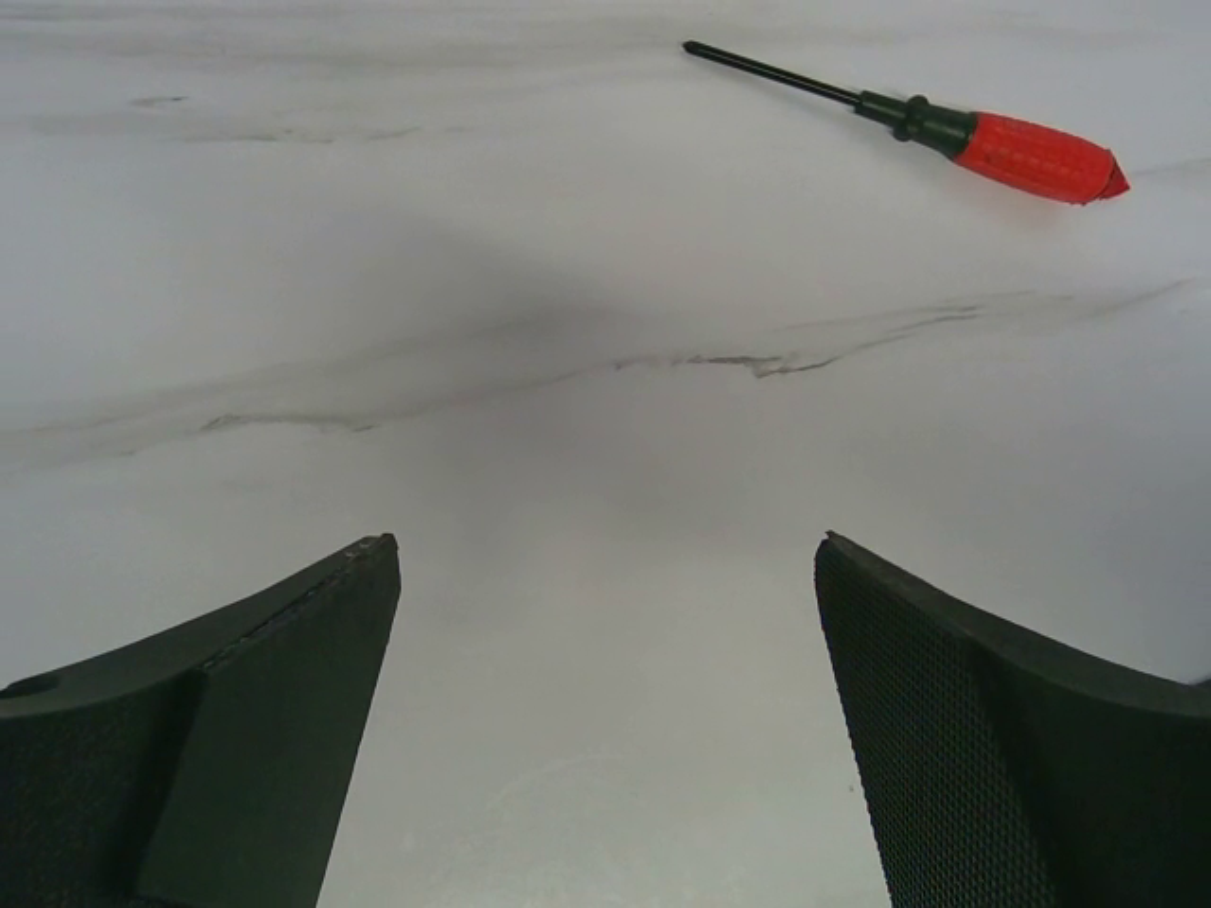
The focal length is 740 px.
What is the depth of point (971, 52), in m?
0.29
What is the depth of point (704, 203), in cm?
26.2
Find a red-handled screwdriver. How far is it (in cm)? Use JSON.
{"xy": [1035, 159], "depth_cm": 27.1}
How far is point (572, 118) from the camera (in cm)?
25.8
